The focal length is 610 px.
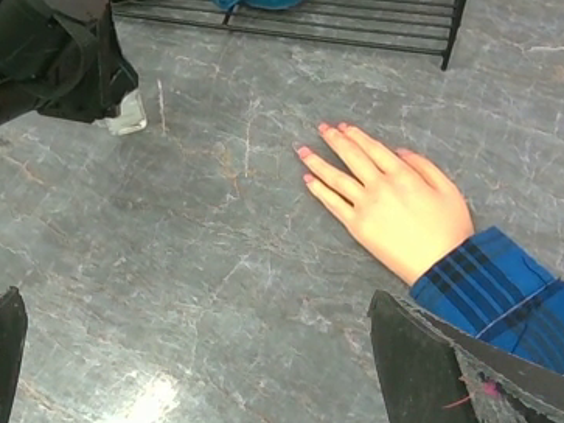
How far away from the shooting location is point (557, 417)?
8.0cm

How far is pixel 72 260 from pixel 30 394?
112mm

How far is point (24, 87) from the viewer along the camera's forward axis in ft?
1.10

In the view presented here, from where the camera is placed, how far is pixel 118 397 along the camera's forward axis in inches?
17.07

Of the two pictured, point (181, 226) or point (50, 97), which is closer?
point (50, 97)

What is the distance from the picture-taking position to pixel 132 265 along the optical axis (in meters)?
0.49

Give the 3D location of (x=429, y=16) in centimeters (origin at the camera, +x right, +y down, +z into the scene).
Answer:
(13.9, -18.7, 60.5)

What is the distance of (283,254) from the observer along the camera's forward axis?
1.601 feet

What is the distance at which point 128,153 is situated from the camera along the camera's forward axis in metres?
0.54

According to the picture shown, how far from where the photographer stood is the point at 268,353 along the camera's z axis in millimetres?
449

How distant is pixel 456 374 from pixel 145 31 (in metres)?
0.57

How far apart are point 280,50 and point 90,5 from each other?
305 mm

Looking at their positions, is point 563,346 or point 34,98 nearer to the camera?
point 34,98

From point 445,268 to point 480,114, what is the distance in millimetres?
182

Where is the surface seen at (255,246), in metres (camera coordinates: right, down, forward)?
(-0.022, 0.028, 0.492)

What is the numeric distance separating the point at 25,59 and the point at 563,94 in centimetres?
45.2

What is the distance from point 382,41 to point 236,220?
231 mm

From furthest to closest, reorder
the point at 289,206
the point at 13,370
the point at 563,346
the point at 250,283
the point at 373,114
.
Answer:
the point at 373,114 → the point at 289,206 → the point at 250,283 → the point at 563,346 → the point at 13,370

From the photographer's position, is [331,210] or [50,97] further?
[331,210]

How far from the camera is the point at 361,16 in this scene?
60.7 centimetres

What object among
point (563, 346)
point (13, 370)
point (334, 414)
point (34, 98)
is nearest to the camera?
point (13, 370)

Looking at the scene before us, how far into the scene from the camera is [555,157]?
52.5 cm

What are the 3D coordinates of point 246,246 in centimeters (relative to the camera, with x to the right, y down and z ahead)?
(-3.0, 2.8, 49.2)
